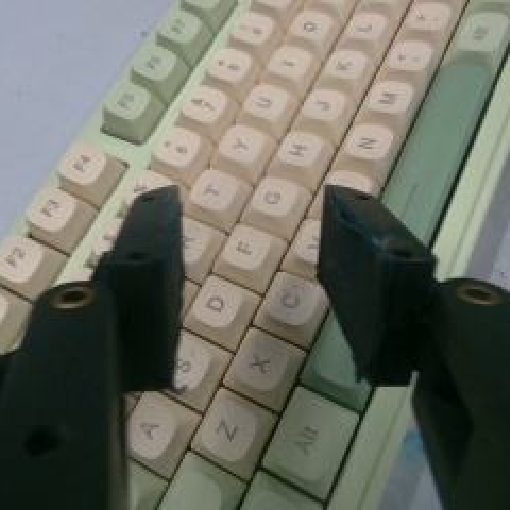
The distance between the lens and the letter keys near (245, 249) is 5 inches.
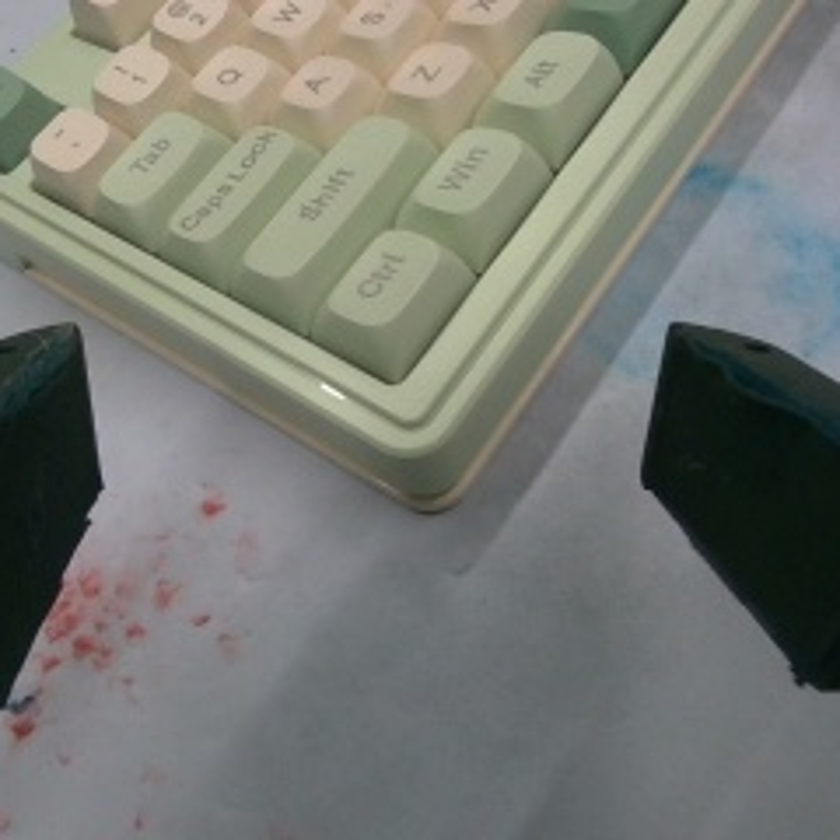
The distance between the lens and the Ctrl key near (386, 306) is 5 inches.
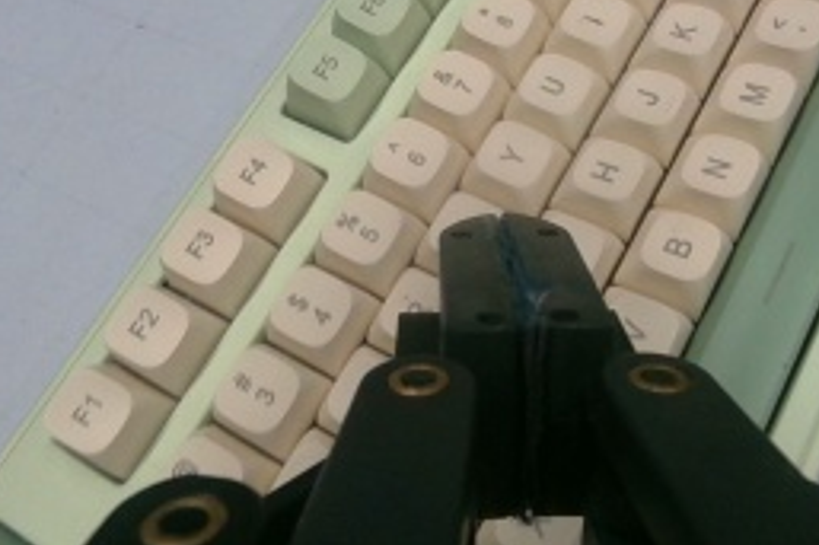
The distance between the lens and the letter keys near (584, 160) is 5 inches.
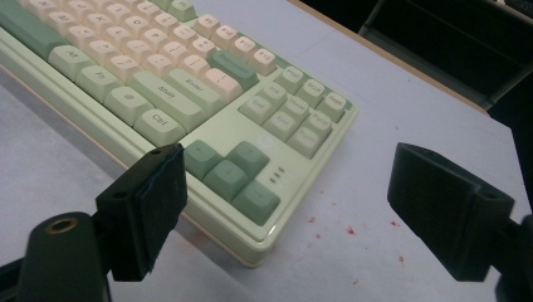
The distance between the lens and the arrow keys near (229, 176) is 5 inches.
